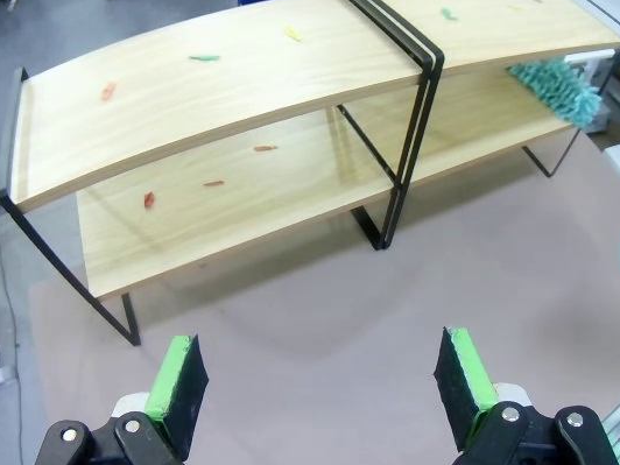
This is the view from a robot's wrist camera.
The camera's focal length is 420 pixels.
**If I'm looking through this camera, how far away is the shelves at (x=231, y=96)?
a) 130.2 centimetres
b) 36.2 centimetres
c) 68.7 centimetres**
b)

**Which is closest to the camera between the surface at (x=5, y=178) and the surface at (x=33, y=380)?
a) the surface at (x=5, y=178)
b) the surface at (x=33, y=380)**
a)

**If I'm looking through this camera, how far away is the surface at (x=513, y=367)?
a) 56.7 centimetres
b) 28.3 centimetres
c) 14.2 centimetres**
a)

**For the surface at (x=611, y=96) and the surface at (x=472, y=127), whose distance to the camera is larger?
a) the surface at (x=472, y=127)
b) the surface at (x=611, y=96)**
b)

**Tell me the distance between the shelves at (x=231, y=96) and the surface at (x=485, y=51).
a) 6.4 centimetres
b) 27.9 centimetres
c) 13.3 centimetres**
b)

